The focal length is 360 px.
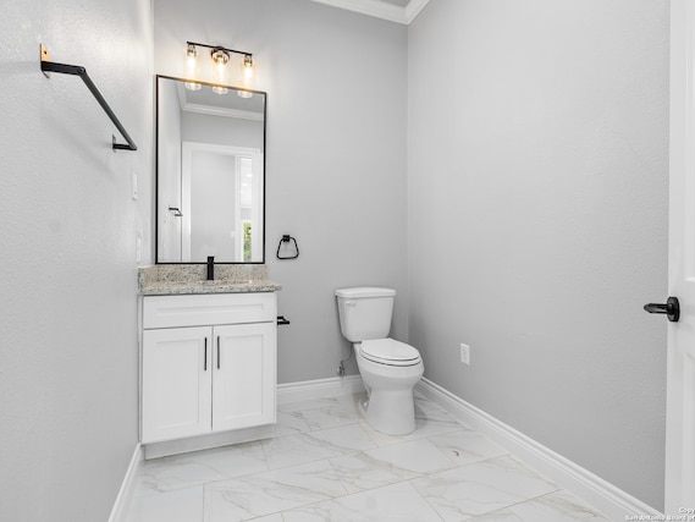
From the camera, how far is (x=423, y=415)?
2287 mm

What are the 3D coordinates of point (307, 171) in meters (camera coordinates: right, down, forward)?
(-0.28, -0.61, 2.48)

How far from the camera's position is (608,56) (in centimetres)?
141

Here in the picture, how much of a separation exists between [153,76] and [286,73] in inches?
32.2

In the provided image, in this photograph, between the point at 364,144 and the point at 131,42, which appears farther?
the point at 364,144

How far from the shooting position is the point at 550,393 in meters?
1.66

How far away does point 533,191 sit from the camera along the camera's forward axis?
174 cm

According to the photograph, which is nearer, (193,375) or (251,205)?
(193,375)

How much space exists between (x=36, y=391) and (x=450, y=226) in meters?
2.11

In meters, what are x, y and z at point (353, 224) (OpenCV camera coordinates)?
(0.04, -0.27, 2.62)

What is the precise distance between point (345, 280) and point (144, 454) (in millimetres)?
1520

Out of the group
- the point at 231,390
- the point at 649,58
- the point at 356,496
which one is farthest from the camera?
the point at 231,390

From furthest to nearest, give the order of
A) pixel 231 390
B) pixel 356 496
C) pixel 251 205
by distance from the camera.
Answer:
pixel 251 205 → pixel 231 390 → pixel 356 496

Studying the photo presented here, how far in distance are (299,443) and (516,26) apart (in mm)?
2422

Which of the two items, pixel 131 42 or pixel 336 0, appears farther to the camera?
pixel 336 0

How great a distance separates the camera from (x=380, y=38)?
2674mm

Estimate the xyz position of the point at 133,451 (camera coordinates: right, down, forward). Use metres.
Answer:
(-0.95, 0.84, 1.57)

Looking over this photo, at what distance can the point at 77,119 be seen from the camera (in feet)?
2.92

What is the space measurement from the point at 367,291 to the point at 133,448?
1.51m

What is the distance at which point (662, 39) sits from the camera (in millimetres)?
1243

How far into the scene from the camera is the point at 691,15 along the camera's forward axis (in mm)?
851

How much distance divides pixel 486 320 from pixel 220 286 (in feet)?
4.75

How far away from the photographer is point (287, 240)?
2.42 meters
